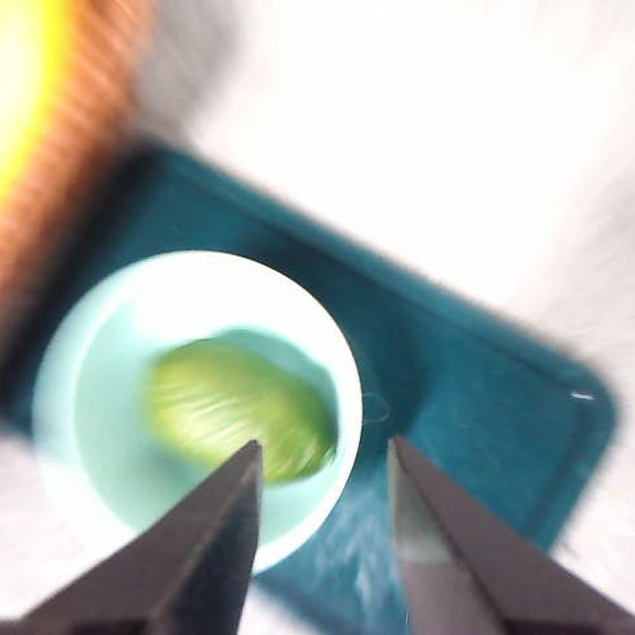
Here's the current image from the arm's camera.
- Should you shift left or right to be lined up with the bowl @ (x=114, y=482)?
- left
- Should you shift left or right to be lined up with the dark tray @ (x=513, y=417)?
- right
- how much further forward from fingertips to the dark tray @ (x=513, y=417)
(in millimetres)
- approximately 117 millimetres
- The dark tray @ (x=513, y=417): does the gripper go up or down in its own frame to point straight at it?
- down
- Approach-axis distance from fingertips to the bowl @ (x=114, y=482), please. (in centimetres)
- approximately 9.5 centimetres
